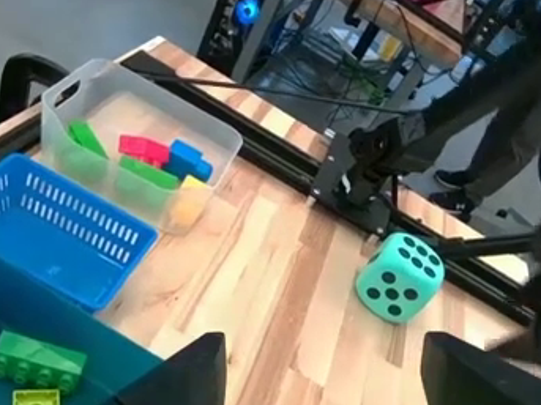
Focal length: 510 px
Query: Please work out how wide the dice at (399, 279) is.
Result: About 8.5 cm.
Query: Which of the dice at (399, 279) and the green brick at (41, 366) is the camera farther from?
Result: That would be the dice.
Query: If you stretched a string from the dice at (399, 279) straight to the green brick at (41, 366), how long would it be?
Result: Roughly 38.7 cm in a straight line.
